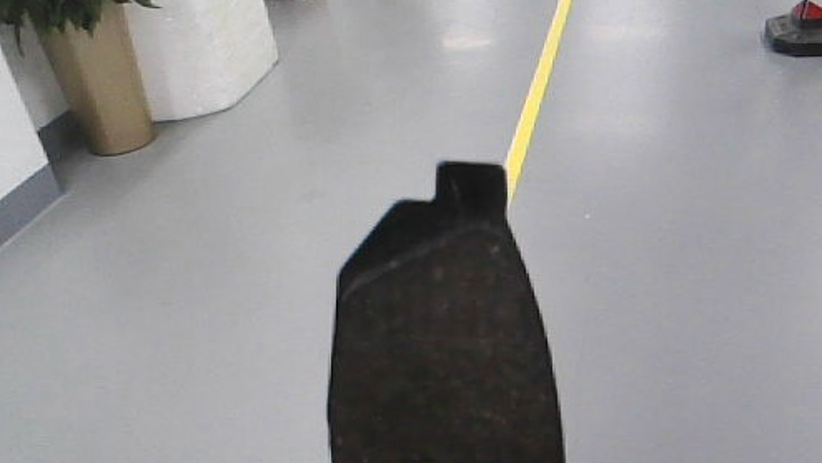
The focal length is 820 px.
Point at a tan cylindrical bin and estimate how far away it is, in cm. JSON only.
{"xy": [95, 69], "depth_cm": 280.1}
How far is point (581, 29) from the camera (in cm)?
356.6
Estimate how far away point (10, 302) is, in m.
2.229
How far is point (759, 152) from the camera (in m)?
2.434
